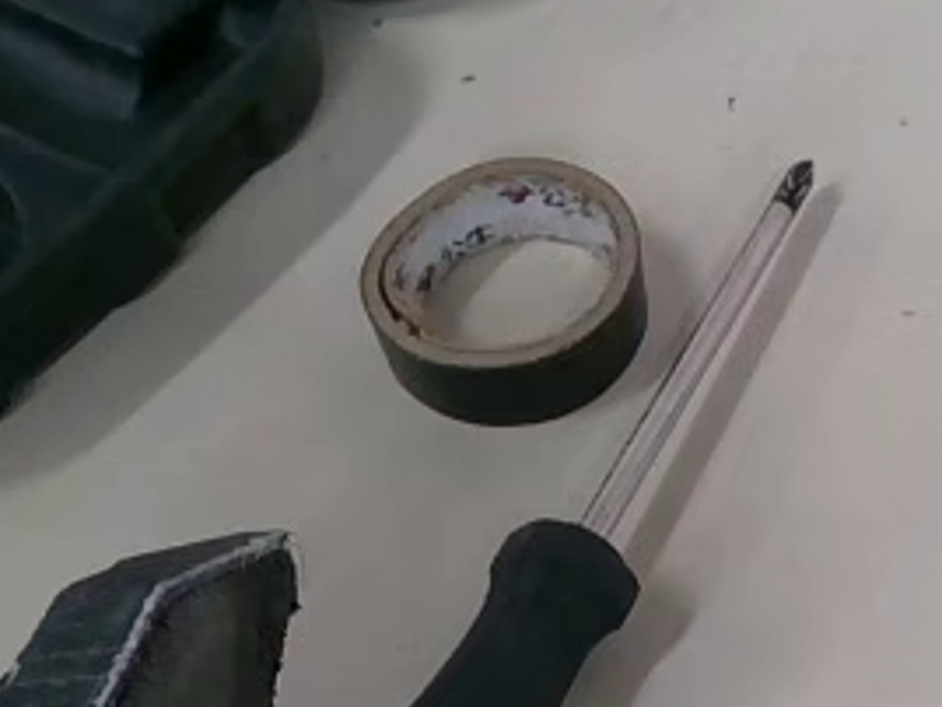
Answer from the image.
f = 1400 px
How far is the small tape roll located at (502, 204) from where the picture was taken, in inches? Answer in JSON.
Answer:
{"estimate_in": 10.4}
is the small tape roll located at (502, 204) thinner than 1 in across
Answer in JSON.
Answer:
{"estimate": false}
